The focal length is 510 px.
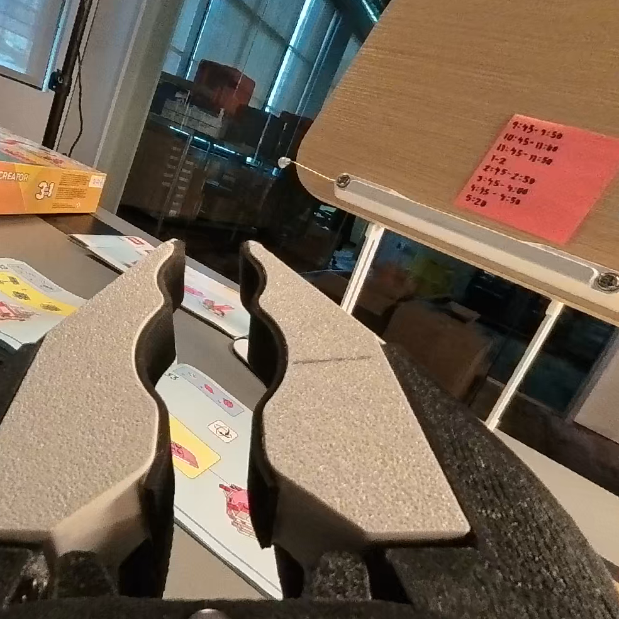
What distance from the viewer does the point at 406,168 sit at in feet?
1.378

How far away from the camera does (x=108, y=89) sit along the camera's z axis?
323.3cm

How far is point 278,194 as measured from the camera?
408.8 centimetres

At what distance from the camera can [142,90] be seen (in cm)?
350.9

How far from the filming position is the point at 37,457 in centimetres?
6.8

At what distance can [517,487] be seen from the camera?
77 millimetres

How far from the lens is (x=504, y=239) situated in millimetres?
357

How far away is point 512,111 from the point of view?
401 millimetres

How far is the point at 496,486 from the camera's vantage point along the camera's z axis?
77 millimetres

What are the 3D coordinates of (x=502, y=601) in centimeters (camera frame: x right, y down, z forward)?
(2.0, 3.2, 6.4)
